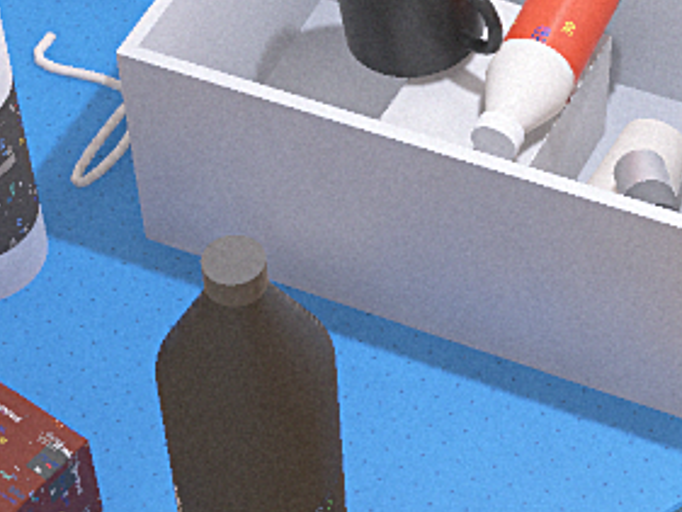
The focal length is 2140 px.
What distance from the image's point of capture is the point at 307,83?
4.900 ft

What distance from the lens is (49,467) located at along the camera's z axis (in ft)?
3.966

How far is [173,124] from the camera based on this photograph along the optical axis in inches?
51.55

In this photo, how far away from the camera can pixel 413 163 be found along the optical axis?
1236 mm

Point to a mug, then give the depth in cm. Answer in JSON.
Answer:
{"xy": [416, 10], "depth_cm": 130.3}

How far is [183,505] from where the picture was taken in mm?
1099

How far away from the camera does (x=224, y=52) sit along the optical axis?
4.633 ft

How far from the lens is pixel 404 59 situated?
1.337 m

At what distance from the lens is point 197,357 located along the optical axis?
1013 mm

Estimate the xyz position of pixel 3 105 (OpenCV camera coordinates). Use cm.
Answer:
(-20.1, -9.0, 128.0)
